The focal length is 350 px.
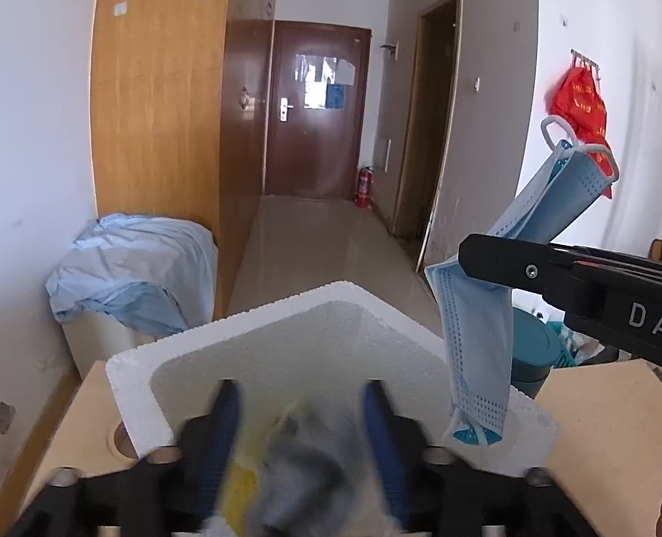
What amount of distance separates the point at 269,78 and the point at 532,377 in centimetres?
384.0

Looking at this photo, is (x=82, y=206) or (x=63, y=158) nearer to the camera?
(x=63, y=158)

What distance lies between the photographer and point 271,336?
207 millimetres

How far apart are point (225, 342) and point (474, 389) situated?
0.433 feet

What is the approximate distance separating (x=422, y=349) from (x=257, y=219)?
9.978ft

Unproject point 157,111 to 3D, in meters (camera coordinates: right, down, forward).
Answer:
(-0.676, -0.649, 1.179)

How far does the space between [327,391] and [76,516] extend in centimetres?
20.3

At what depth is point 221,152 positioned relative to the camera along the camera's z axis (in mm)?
1358

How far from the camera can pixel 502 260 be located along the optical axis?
11.7 cm

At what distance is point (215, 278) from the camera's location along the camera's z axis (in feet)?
4.755

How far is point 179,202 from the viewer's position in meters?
1.372

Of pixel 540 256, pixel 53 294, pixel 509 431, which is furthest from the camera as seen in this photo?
pixel 53 294

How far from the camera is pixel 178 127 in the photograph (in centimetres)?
122.7

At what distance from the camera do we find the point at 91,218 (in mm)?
1263

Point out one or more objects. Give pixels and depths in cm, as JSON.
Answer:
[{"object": "white foam box", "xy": [139, 386], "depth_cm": 14.2}]

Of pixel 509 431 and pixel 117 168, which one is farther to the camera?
pixel 117 168

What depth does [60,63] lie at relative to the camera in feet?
2.679

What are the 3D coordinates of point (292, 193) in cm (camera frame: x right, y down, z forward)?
(-42.6, -86.0, 393.9)
